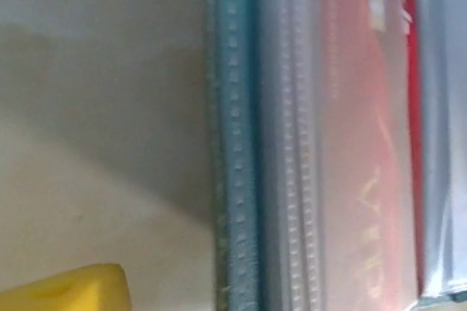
<question>Assume the small teal-blue folding card holder at column 236, row 178 stays where it is. Does the gripper need to move right to align with it? (Y/N)</question>
<answer>N</answer>
<question>Horizontal position check: is the small teal-blue folding card holder at column 236, row 178 right or left of the red card lettered VIP at column 361, row 164 in the image?</question>
<answer>left</answer>
<question>gripper needs to back off from the small teal-blue folding card holder at column 236, row 178 — up or down in the frame?</question>
<answer>down</answer>
